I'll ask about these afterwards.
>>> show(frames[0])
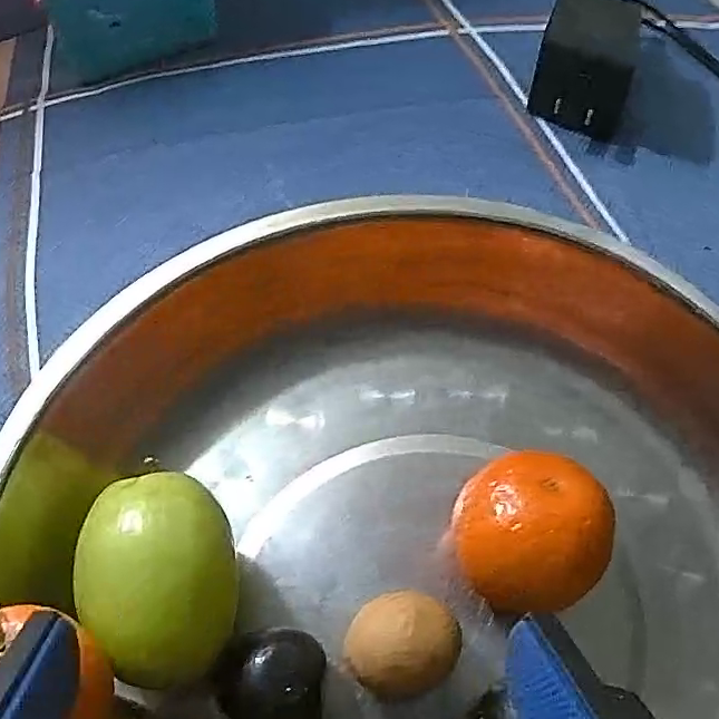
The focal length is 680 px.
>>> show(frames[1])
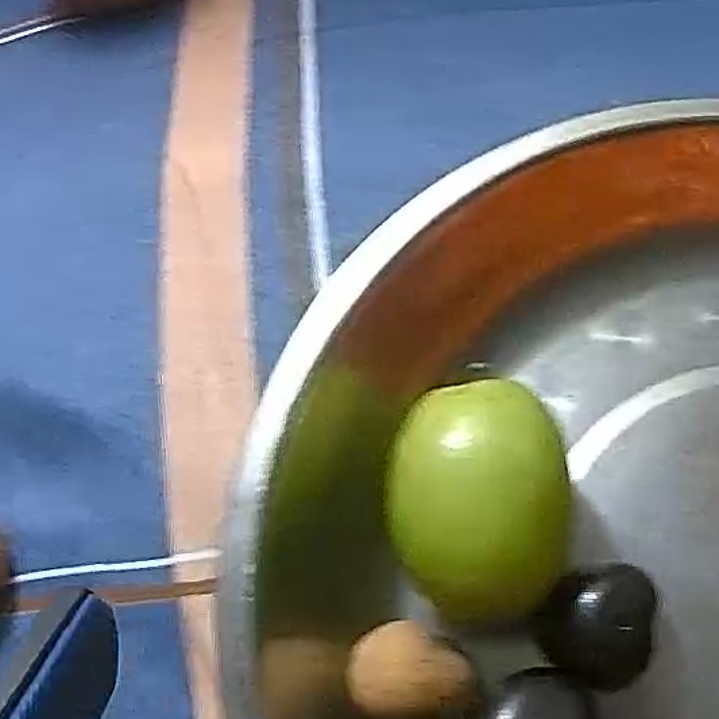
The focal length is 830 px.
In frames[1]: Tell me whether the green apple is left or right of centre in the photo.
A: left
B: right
B
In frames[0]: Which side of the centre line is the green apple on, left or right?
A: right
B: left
B
